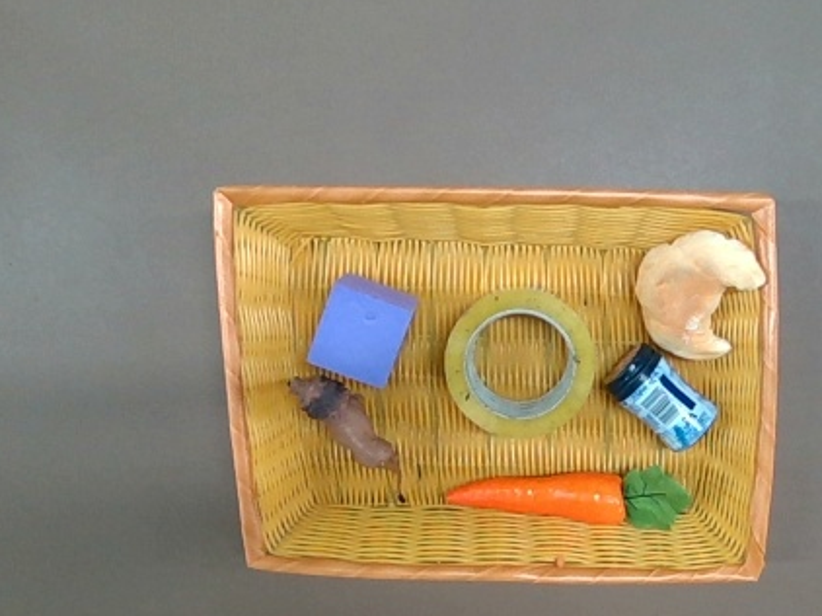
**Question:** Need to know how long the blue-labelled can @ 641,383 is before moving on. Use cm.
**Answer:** 8.4 centimetres

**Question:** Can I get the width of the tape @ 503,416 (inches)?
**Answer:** 4.3 inches

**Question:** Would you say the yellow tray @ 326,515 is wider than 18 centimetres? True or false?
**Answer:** true

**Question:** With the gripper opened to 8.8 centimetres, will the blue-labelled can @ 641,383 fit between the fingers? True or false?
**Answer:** true

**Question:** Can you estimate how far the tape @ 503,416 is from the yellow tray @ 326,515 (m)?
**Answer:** 0.171 metres

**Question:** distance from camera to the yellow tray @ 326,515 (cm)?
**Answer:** 60.8 centimetres

